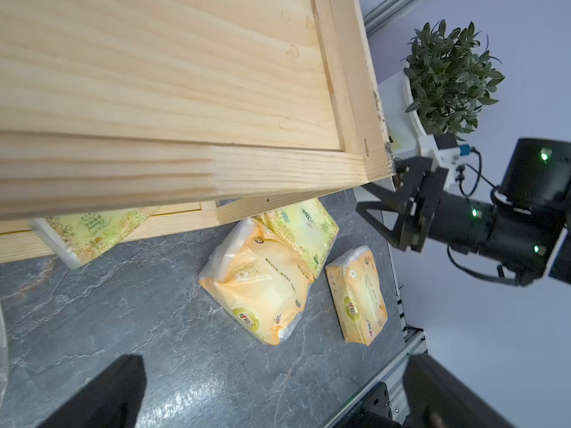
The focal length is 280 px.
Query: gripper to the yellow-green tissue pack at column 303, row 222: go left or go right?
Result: right
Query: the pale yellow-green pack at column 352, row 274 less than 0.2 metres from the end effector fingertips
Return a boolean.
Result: false
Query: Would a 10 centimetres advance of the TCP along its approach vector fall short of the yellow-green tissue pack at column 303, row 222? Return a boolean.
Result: true
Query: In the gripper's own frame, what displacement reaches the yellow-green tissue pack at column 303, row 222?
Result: right 0.048 metres; down 0.101 metres; forward 0.278 metres
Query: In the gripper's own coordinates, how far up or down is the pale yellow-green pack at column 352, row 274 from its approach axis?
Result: down 0.199 metres
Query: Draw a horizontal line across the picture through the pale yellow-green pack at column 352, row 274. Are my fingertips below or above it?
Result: below
